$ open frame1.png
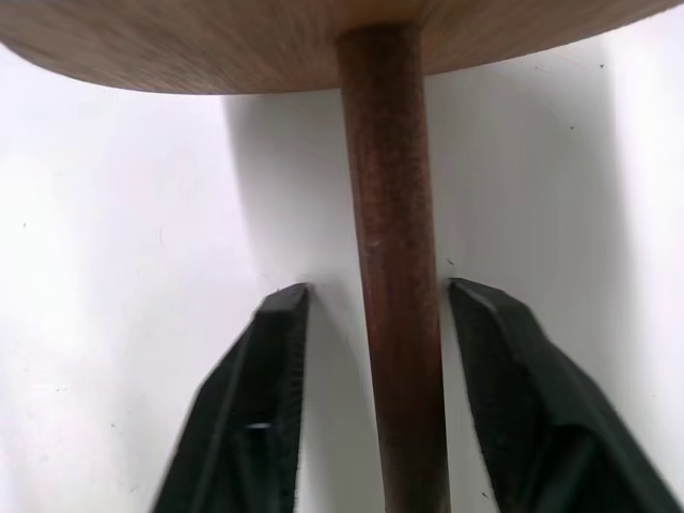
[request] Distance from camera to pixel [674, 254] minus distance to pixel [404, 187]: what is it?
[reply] The gap is 4.0 centimeters.
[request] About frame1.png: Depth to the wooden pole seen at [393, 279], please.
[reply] It's roughly 6.9 centimeters from the lens.
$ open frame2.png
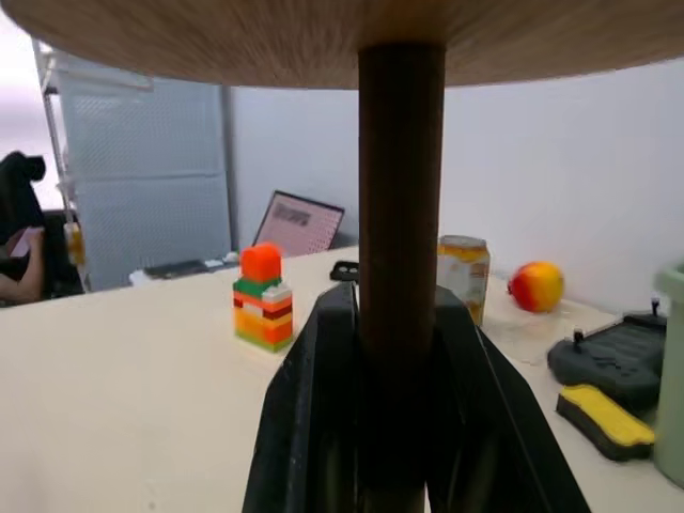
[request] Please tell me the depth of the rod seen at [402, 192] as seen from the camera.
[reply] It's 6.3 centimeters away.
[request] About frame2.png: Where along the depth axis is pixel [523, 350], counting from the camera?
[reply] About 47.5 centimeters.
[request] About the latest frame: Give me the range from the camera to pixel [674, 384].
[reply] Depth: 28.1 centimeters.
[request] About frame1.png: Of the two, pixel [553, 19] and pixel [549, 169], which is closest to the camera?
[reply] pixel [553, 19]
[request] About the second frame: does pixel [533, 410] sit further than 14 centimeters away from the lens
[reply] no
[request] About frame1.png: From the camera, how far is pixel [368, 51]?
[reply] Roughly 6.1 centimeters.
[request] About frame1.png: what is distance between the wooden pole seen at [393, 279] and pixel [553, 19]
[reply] Roughly 4.5 centimeters.
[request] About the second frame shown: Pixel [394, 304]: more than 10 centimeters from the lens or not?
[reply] no
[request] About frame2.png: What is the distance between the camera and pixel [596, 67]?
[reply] Close to 7.5 centimeters.
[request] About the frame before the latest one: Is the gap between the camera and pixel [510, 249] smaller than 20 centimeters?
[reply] yes
